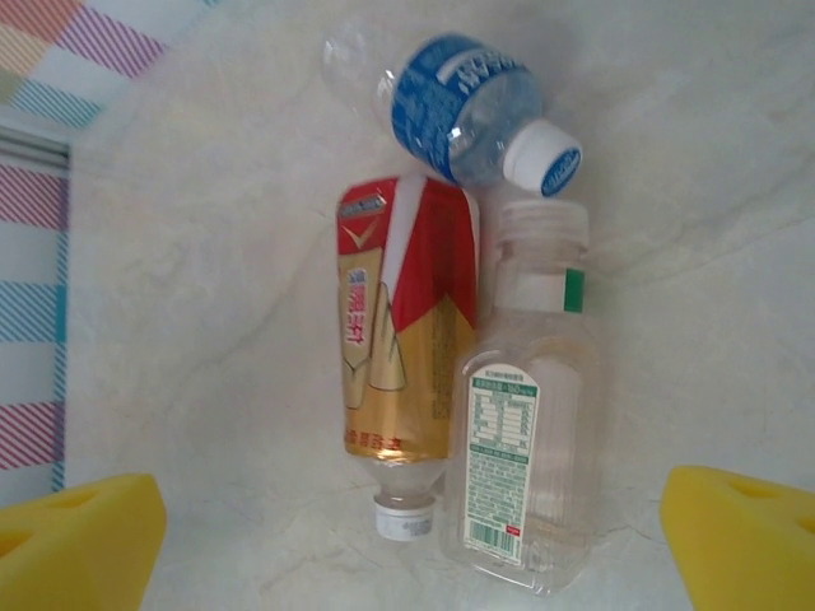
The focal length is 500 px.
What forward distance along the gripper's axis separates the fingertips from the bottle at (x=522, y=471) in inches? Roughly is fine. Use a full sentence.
Along where the gripper points, the separation between its tips and the bottle at (x=522, y=471) is 3 in.
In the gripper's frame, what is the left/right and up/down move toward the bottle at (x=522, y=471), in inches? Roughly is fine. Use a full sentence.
The in-plane displacement from the gripper axis to the bottle at (x=522, y=471) amounts to 2 in to the right and 3 in down.
